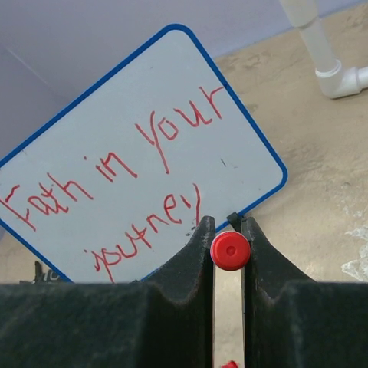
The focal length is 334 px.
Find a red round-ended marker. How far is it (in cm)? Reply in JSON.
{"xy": [230, 252], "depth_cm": 8.7}
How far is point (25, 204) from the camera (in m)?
0.365
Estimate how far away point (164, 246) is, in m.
0.402
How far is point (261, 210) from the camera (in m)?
0.412
